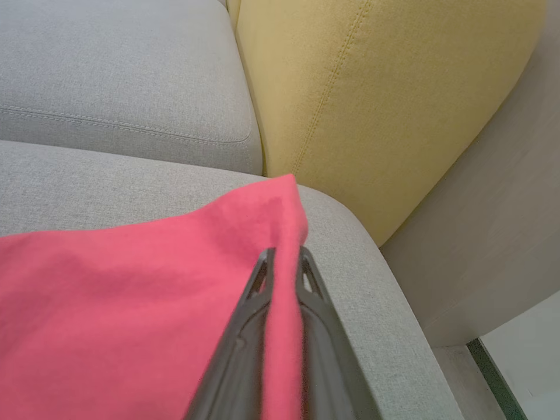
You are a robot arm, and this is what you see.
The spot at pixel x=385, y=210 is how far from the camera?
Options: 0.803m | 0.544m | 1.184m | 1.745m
0.544m
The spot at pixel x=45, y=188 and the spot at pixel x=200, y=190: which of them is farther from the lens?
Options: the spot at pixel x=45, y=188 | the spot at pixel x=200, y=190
the spot at pixel x=200, y=190
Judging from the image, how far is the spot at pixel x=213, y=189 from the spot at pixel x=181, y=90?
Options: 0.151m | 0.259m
0.259m
